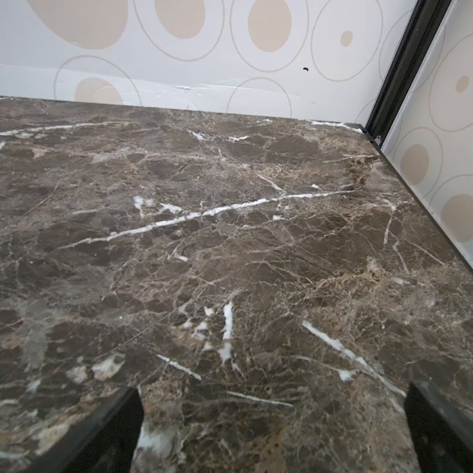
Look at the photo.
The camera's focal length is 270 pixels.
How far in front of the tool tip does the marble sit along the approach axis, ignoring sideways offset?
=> Around 12.7 cm forward.
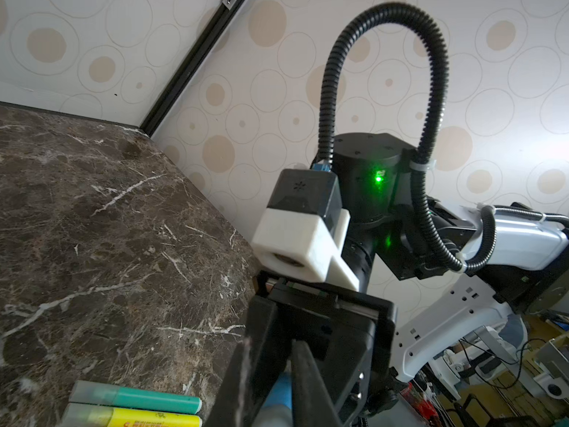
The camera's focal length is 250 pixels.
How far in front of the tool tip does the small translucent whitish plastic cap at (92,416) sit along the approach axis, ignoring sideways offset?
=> Around 5.5 cm forward.
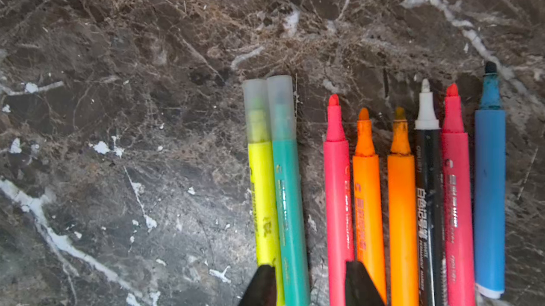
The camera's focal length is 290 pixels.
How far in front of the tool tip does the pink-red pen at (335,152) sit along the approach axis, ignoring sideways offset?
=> Around 7.7 cm forward.
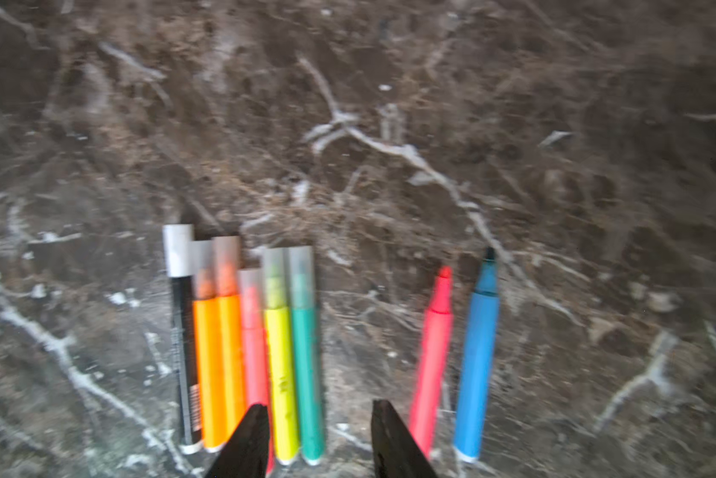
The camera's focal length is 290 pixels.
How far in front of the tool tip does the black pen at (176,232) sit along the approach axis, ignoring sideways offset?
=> Around 10.5 cm forward.
